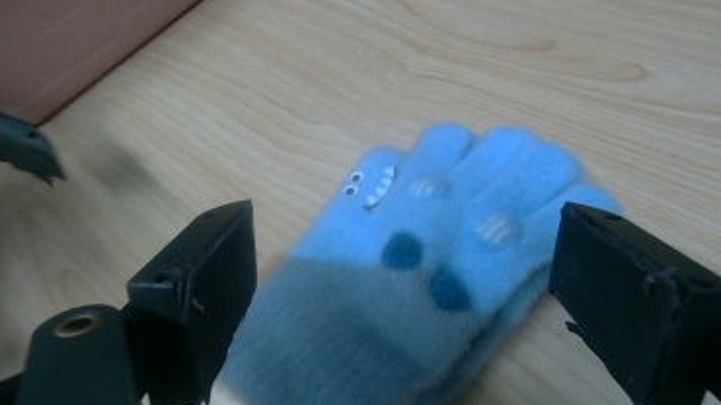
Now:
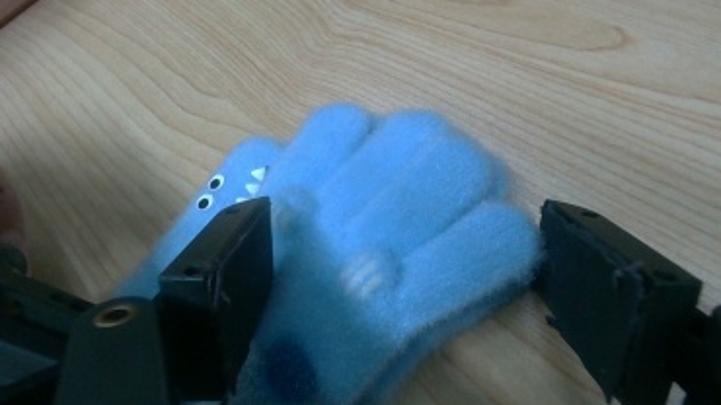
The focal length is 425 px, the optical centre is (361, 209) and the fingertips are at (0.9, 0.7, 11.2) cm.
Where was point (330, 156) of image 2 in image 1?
[448, 157]
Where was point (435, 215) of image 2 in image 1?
[540, 193]
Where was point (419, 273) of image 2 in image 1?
[535, 234]
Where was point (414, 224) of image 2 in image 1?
[525, 199]
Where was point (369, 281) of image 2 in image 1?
[500, 232]
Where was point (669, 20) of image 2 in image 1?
[675, 59]
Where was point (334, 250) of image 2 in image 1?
[467, 214]
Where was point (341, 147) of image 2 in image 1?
[455, 151]
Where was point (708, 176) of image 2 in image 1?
out of view
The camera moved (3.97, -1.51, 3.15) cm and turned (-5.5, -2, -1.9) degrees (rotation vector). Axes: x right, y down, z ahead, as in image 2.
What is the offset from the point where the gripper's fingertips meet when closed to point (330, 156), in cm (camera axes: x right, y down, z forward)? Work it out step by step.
Match in image 1: (448, 157)
Lens distortion: small
Without the rotation = (448, 157) rotated by (5.5, 2, 1.9) degrees = (468, 118)
Shift in x = 468 - 330 = 138 px
Pixels from centre = 468 - 361 = 107 px
Depth = (focal length * move right - pixels from centre * move ahead) / shift = (425 * 3.97 - 107 * 3.15) / 138 = (1687.25 - 337.05) / 138 = 1350.2 / 138 = 9.8 cm
Right of the camera = (x - centre x) * depth / focal length = (330 - 361) * 9.8 / 425 = -0.7 cm
Down from the camera = (y - centre y) * depth / focal length = (156 - 209) * 9.8 / 425 = -1.2 cm
From the fingertips = (right, down, depth) - fingertips = (-0.7, -1.2, 9.8) - (0.9, 0.7, 11.2) = (-1.6, -1.9, -1.4) cm
Is that point where the fingertips would close? no
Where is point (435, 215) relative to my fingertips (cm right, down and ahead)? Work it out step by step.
Match in image 1: (540, 193)
Lens distortion: small
Without the rotation = (540, 193) rotated by (5.5, 2, 1.9) degrees = (560, 158)
Shift in x = 560 - 435 = 125 px
Pixels from centre = 560 - 361 = 199 px
Depth = (focal length * move right - pixels from centre * move ahead) / shift = (425 * 3.97 - 199 * 3.15) / 125 = (1687.25 - 626.85) / 125 = 1060.4 / 125 = 8.5 cm
Right of the camera = (x - centre x) * depth / focal length = (435 - 361) * 8.5 / 425 = 1.5 cm
Down from the camera = (y - centre y) * depth / focal length = (215 - 209) * 8.5 / 425 = 0.1 cm
From the fingertips = (right, down, depth) - fingertips = (1.5, 0.1, 8.5) - (0.9, 0.7, 11.2) = (0.6, -0.6, -2.7) cm
Is that point where the fingertips would close? maybe
